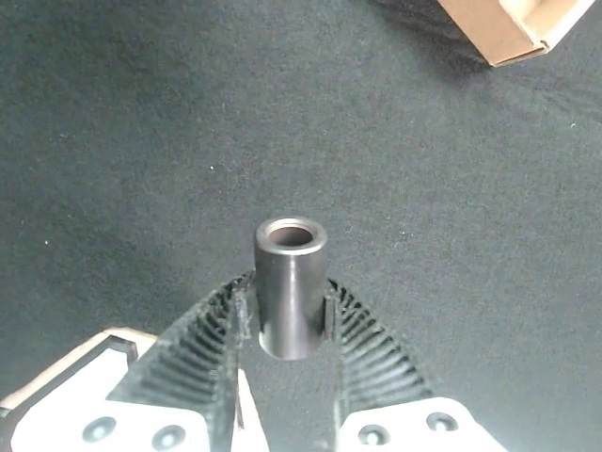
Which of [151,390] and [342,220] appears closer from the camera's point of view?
[151,390]

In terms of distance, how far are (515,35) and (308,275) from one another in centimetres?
17.1

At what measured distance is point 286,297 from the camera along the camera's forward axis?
0.115m

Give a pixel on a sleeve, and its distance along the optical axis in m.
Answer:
[290,273], 0.111 m

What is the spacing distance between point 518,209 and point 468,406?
0.125m

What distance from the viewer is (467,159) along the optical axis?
0.246m

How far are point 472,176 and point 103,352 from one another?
8.68 inches

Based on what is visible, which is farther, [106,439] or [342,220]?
[342,220]

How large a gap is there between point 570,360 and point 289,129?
0.767ft

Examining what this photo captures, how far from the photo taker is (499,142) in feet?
0.817

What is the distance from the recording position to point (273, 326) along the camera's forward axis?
121 mm

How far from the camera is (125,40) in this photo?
205mm

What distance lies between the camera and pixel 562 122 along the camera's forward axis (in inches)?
10.08

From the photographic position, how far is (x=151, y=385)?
0.282 ft

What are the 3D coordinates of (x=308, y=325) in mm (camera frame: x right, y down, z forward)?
(3, 30, 121)

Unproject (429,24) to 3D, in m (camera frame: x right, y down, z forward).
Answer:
(0.072, -0.106, 0.233)

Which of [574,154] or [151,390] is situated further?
[574,154]

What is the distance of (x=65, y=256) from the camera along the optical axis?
0.211m
